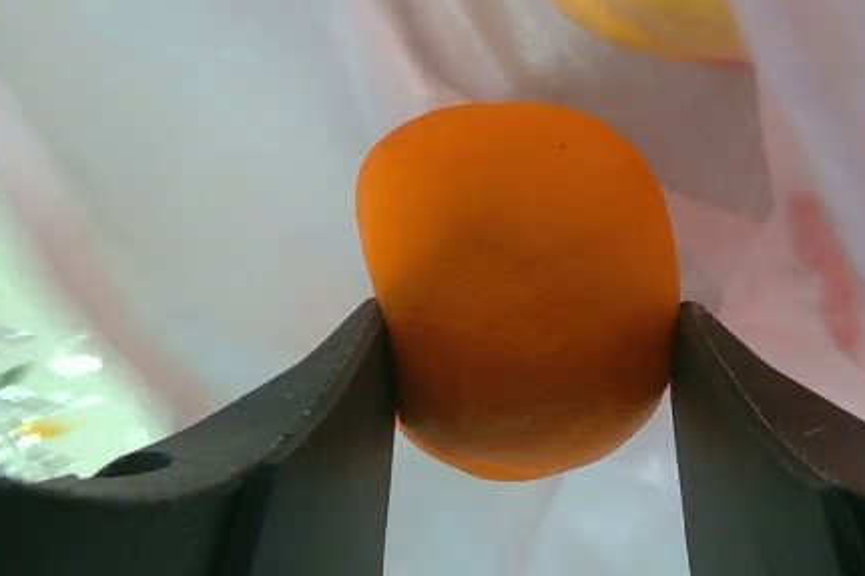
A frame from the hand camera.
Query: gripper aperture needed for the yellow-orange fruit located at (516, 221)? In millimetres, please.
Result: 50 millimeters.
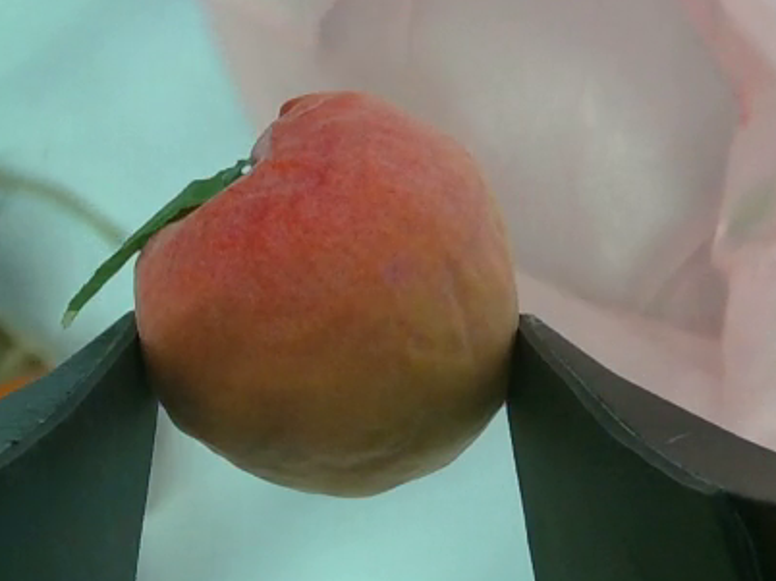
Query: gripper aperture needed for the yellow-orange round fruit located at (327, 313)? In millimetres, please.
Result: 68 millimeters.
